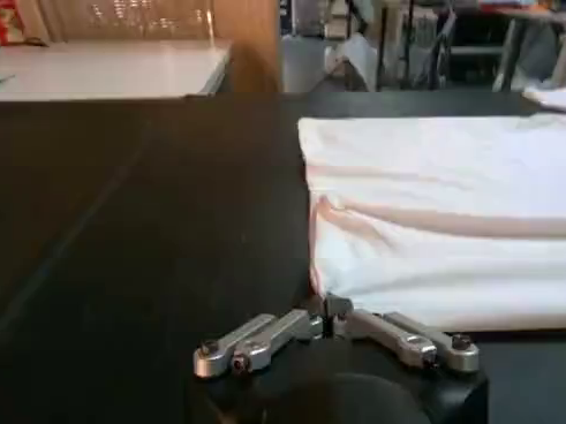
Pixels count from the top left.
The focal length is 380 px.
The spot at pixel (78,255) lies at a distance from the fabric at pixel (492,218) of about 12.3 inches.
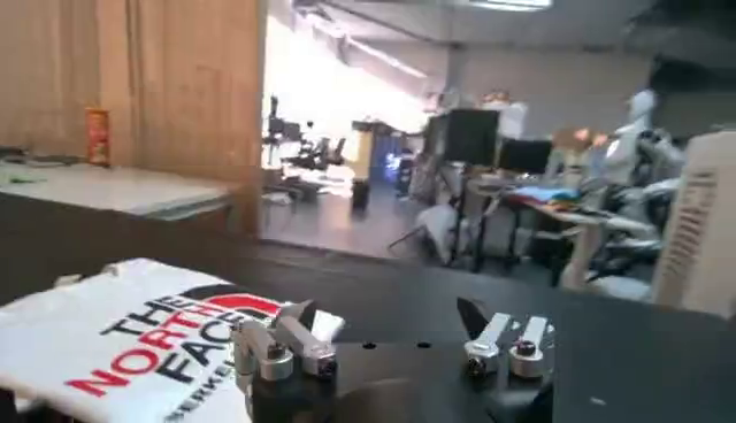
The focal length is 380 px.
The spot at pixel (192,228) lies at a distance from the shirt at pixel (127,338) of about 17.9 inches.
